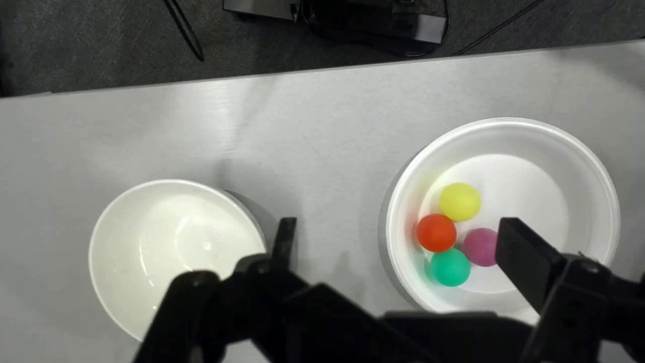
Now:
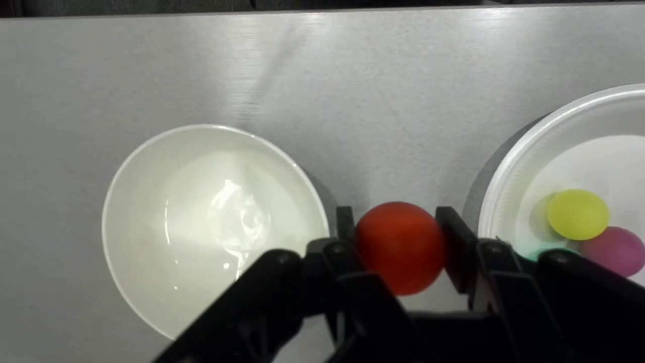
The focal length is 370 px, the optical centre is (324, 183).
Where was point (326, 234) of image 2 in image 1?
[261, 249]
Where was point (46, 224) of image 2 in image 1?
[40, 263]
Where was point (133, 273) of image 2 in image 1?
[117, 298]
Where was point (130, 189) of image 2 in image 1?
[108, 233]
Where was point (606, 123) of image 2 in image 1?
[472, 147]
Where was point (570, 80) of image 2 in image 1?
[445, 116]
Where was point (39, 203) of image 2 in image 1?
[32, 247]
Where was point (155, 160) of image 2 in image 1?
[126, 208]
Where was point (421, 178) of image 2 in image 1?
[342, 199]
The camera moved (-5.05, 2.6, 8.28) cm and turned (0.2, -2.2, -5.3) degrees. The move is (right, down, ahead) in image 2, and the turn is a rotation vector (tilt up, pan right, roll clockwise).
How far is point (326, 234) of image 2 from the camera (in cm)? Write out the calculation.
Same point in image 1: (261, 249)
Lens distortion: small
With the camera's turn undone = (261, 249) rotated by (-0.2, 2.2, 5.3) degrees = (270, 245)
Shift in x = 270 - 326 = -56 px
Pixels from centre = 270 - 324 = -54 px
Depth = (focal length * move right - pixels from centre * move ahead) / shift = (370 * (-5.05) - (-54) * 8.28) / (-56) = (-1868.5 - (-447.12)) / (-56) = -1421.38 / (-56) = 25.4 cm
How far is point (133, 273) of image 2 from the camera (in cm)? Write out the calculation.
Same point in image 1: (117, 298)
Lens distortion: small
With the camera's turn undone = (117, 298) rotated by (-0.2, 2.2, 5.3) degrees = (126, 278)
Shift in x = 126 - 133 = -7 px, too small to triangulate
Depth by eye: about 30.1 cm
